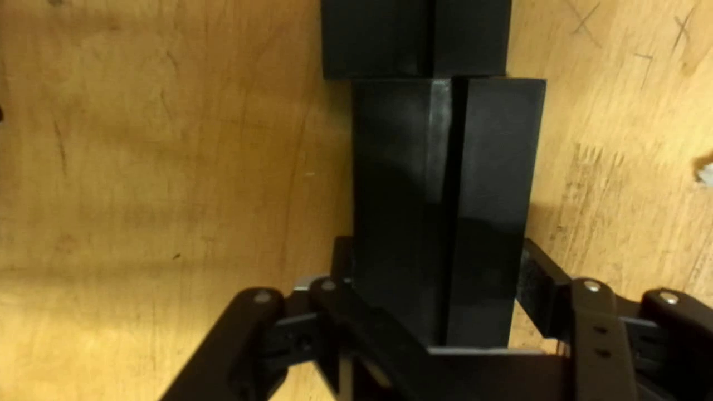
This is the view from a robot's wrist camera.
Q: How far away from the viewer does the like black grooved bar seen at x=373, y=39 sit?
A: About 13.5 cm.
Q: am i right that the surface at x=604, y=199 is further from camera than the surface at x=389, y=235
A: Yep.
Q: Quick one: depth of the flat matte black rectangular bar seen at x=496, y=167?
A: The depth is 13.6 cm.
